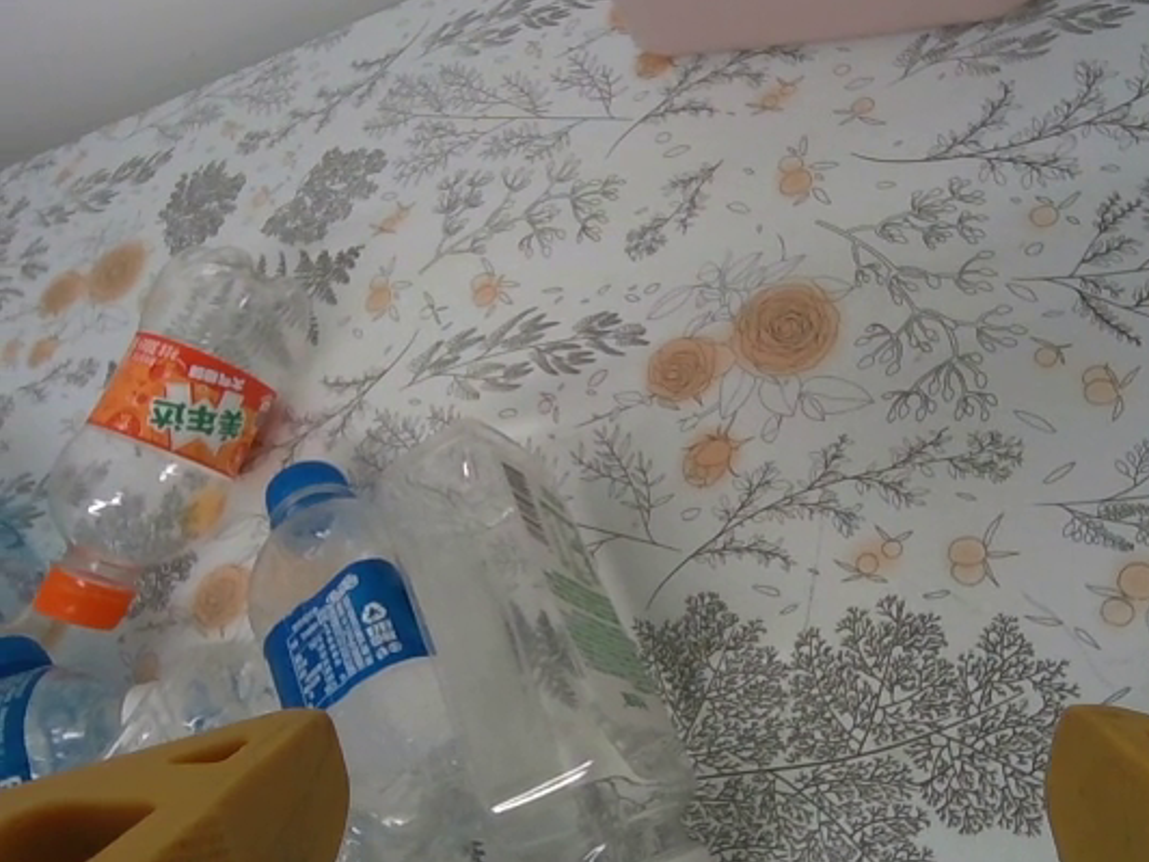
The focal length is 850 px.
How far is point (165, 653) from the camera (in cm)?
35.0
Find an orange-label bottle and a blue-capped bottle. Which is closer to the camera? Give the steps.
Orange-label bottle: pixel (173, 398), depth ≈ 32.9 cm
Blue-capped bottle: pixel (340, 631), depth ≈ 25.5 cm
Depths: 25.5 < 32.9
Closer to the camera: blue-capped bottle
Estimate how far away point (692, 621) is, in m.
0.279
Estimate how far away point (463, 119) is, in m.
0.417
